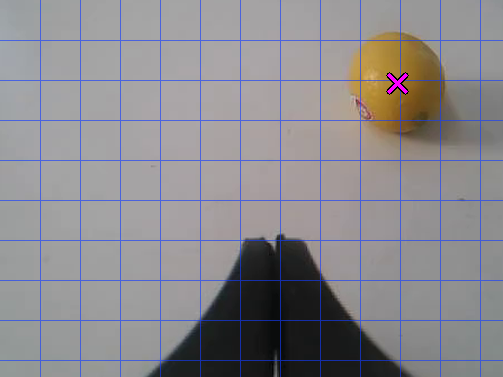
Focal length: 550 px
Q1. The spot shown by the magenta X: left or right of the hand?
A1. right

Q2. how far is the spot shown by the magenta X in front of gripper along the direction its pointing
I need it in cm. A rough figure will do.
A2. 20 centimeters

